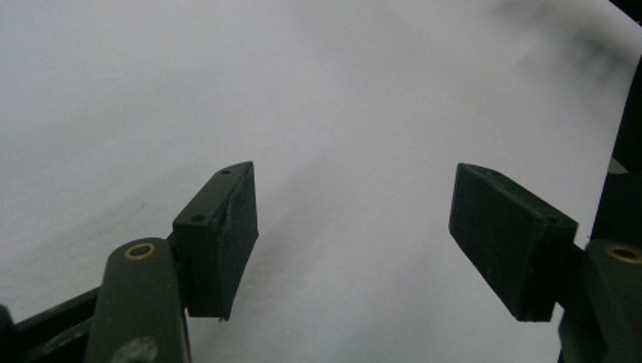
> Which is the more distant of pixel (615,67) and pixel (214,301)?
Pixel (615,67).
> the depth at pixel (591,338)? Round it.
0.06 m.
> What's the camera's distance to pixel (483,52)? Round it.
0.27 m.
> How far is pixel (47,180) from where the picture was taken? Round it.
0.13 m.
